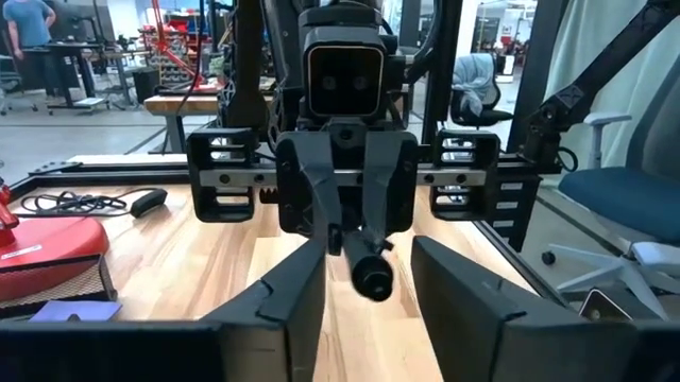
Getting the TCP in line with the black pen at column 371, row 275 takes 0.1 centimetres to the left and 0.4 centimetres down.
